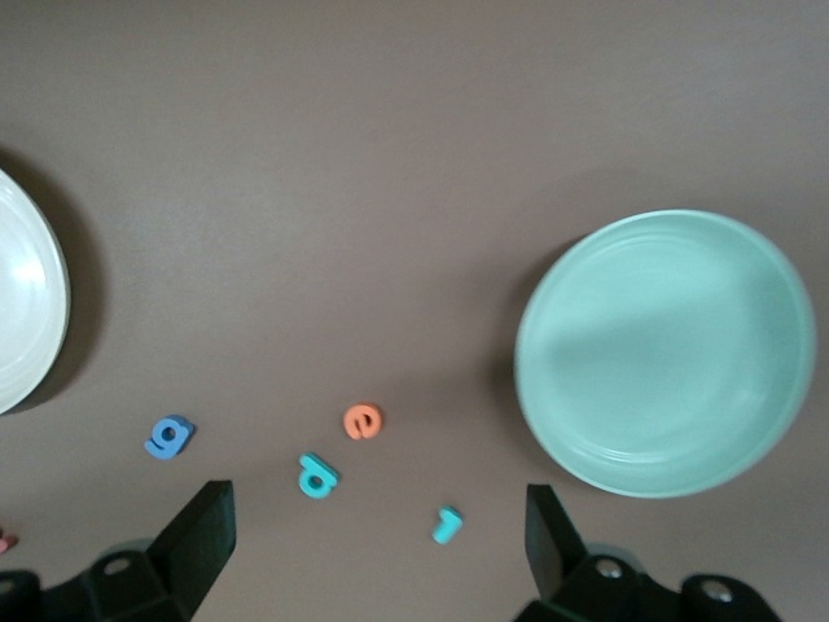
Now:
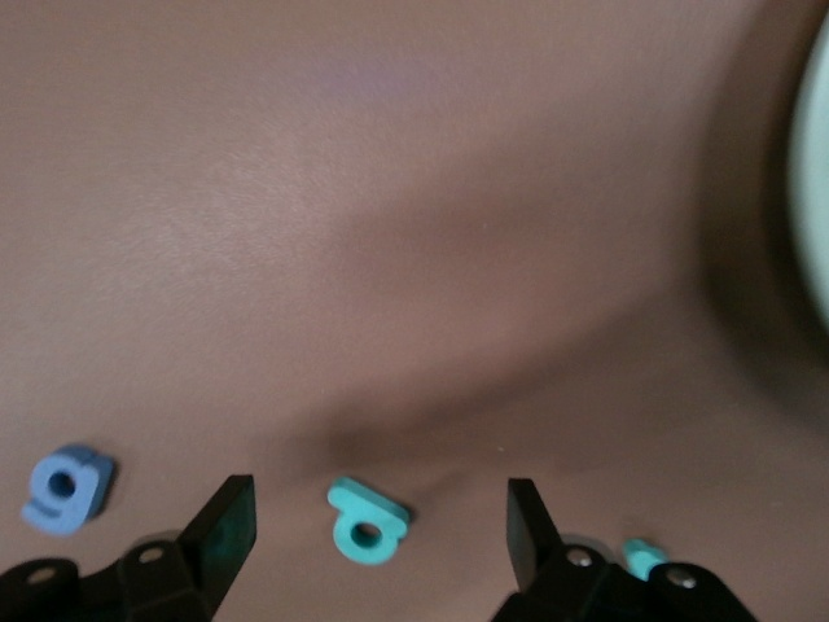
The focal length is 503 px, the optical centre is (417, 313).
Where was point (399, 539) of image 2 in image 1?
[332, 487]
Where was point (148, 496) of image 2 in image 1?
[208, 446]
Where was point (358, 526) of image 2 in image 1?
[312, 478]
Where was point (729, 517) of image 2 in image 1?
[493, 500]
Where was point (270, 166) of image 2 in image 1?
[301, 302]
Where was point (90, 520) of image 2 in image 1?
[178, 453]
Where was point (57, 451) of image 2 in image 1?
[168, 416]
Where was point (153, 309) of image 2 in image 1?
[232, 356]
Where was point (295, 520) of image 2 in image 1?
[281, 469]
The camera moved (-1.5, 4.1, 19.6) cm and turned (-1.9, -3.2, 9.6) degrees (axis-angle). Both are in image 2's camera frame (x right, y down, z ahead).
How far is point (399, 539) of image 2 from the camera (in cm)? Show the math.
Same point in image 1: (332, 487)
Lens distortion: small
Corrected for the turn = (332, 487) rotated by (1.9, 3.2, -9.6) degrees = (390, 477)
Shift in y = 477 − 539 = -62 px
Pixels from centre = 477 − 313 = 164 px
Depth = (focal length × move down − pixels from centre × move ahead) / shift = (503 × 4.1 − 164 × 19.6) / (-62) = (2062.3 − 3214.4) / (-62) = -1152.1 / (-62) = 18.6 cm
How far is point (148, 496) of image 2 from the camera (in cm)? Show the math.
Same point in image 1: (208, 446)
Lens distortion: small
Corrected for the turn = (208, 446) rotated by (1.9, 3.2, -9.6) degrees = (265, 456)
Shift in x = 265 − 148 = 117 px
Pixels from centre = 265 − 417 = -152 px
Depth = (focal length × move right − pixels from centre × move ahead) / shift = (503 × (-1.5) − (-152) × 19.6) / 117 = (-754.5 − (-2979.2)) / 117 = 2224.7 / 117 = 19.0 cm
